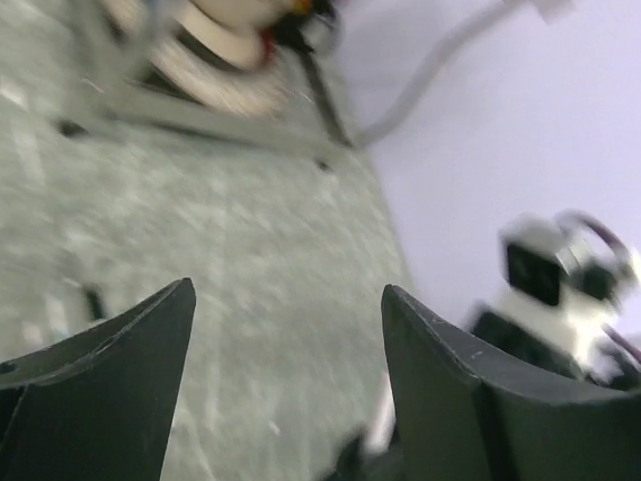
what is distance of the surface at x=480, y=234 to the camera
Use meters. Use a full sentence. The z-distance from the camera to the surface at x=480, y=234 is 0.782 m.
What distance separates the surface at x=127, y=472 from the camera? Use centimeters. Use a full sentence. Measured from the camera, the surface at x=127, y=472 is 9.5 cm away.
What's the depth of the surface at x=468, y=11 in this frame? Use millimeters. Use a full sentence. The surface at x=468, y=11 sits 759 mm from the camera.
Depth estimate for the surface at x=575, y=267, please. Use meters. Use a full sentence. The depth of the surface at x=575, y=267 is 0.234 m.
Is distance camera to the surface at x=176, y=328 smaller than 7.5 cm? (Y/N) N
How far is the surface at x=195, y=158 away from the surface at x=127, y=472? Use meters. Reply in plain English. Straight-line distance, the surface at x=195, y=158 to the surface at x=127, y=472: 0.425 m.
